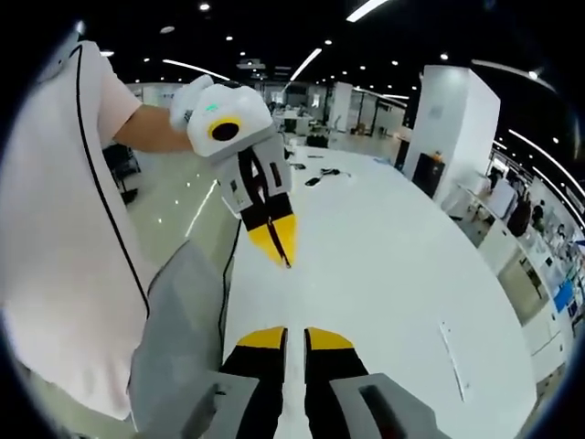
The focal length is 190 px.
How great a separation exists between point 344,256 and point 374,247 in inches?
5.36

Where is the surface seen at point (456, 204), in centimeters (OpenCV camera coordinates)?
(248.9, -46.7, 213.3)

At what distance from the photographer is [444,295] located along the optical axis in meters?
0.480

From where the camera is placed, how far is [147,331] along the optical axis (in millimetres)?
232

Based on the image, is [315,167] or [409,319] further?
[315,167]

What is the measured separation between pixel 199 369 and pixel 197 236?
1995 millimetres

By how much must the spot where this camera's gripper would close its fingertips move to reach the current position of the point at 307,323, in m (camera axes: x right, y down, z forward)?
(0.022, 0.149, 0.286)

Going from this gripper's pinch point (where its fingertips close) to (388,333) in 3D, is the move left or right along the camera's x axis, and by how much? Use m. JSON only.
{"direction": "right", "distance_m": 0.227}

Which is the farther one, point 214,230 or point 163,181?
point 163,181

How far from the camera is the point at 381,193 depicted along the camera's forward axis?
1.009 meters

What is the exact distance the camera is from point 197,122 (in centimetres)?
12.3

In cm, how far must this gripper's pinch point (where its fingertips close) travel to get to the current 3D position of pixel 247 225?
10.4

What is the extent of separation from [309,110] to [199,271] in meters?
7.070

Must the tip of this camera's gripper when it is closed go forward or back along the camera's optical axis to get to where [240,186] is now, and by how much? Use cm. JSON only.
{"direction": "forward", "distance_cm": 5.5}

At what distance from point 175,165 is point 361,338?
481.7cm

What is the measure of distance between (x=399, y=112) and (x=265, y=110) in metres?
7.686

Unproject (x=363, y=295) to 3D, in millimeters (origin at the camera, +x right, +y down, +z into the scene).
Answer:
(190, 166, 483)

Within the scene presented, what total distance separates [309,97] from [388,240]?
6.887m

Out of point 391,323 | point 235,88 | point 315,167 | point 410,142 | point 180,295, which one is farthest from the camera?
point 410,142

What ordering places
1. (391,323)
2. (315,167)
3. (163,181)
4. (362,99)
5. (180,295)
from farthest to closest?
(362,99) > (163,181) > (315,167) > (391,323) > (180,295)

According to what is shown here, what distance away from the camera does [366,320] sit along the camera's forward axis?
0.424 meters

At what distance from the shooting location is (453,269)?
57.6 centimetres

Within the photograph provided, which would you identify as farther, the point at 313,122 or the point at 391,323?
the point at 313,122

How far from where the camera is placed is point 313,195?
2.926 feet

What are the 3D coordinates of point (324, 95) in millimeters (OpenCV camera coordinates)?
(1117, -4923, 5448)

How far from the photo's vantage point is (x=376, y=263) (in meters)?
0.581

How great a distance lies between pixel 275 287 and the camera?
48.6cm
